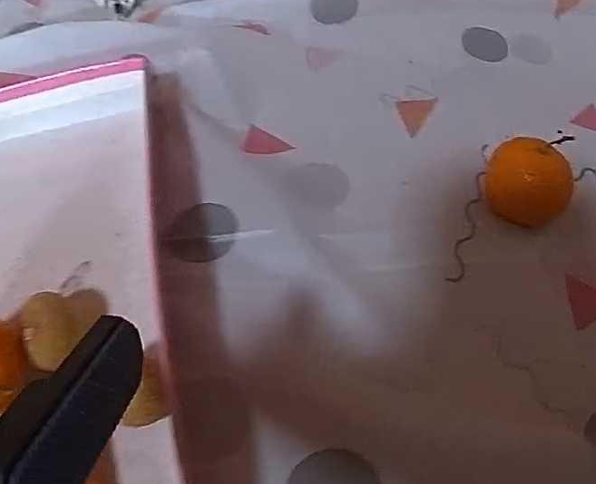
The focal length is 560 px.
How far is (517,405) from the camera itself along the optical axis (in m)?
0.186

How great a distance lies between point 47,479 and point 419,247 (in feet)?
0.603

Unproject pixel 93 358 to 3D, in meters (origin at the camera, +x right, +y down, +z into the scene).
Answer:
(-0.038, 0.023, 0.099)

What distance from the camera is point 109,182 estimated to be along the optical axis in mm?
256

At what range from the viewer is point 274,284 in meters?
0.222

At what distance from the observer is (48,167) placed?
0.874 ft

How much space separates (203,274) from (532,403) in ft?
0.447

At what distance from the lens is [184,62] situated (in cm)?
29.9

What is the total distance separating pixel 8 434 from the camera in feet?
0.253

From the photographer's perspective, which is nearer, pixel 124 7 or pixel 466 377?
pixel 466 377

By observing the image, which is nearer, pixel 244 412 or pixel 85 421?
pixel 85 421

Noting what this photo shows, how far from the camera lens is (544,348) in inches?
7.84

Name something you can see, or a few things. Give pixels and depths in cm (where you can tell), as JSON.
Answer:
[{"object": "pink tray", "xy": [159, 248]}, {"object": "loose orange", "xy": [528, 180], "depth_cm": 22.1}]

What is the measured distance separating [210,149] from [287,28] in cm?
11.4

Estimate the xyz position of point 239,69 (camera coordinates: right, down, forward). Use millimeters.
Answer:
(-35, -96, 303)

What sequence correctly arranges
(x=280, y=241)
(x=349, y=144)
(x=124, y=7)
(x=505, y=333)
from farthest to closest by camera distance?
1. (x=124, y=7)
2. (x=349, y=144)
3. (x=280, y=241)
4. (x=505, y=333)

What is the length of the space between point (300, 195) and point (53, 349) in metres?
0.127

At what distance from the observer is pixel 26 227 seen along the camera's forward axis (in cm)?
24.4
